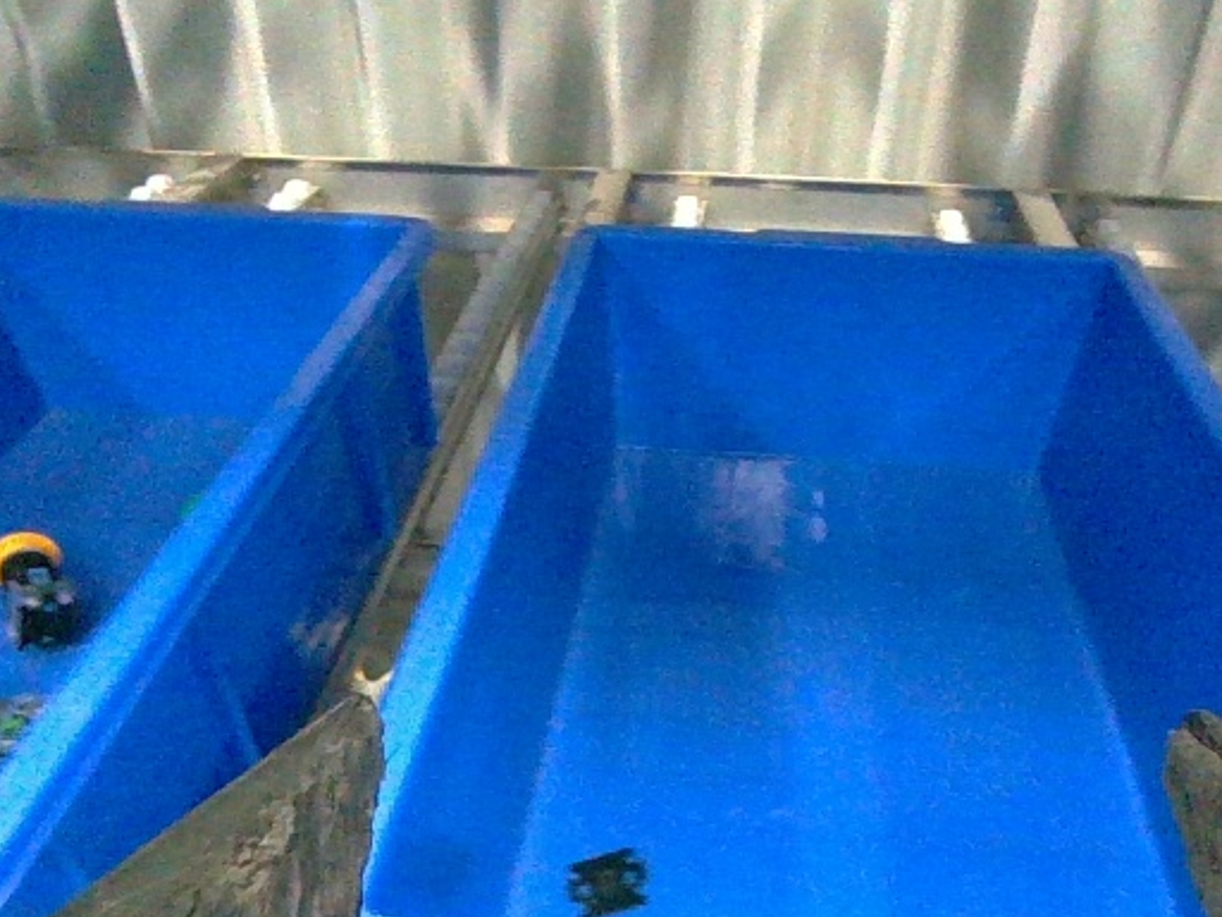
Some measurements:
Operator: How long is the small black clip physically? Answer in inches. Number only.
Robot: 1.5
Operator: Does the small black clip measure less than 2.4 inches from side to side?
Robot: yes
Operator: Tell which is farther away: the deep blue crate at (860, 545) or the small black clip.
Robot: deep blue crate
